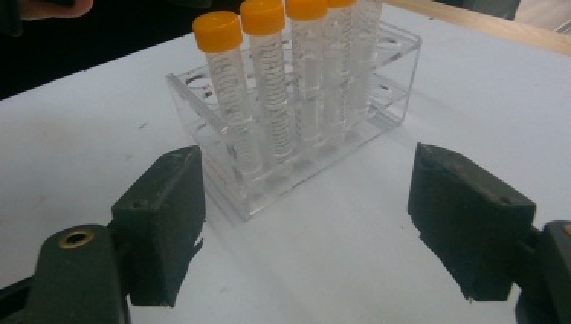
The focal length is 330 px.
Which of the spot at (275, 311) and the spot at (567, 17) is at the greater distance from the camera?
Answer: spot at (567, 17)
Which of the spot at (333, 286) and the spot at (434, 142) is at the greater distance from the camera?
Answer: spot at (434, 142)
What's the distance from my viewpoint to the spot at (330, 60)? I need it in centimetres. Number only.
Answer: 19.9
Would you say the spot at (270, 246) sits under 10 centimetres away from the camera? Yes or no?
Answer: No
